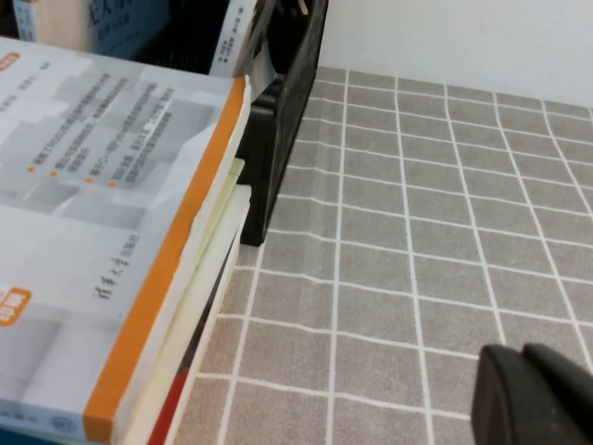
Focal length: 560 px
Measured from the camera, the point at (357, 324) is 318 mm away.
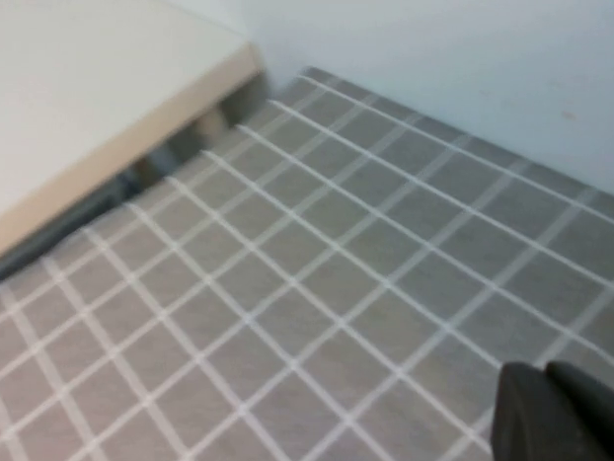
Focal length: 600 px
Measured from the camera, the point at (87, 428) is 348 mm away.
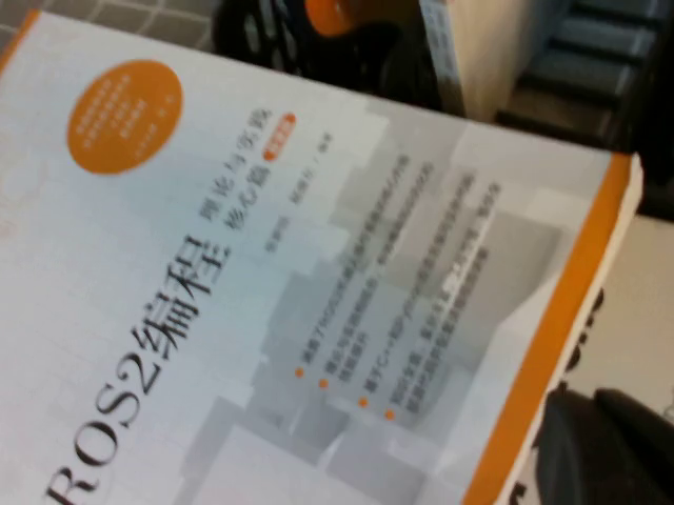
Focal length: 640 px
Measured from the camera, the point at (605, 74) is 312 mm away.
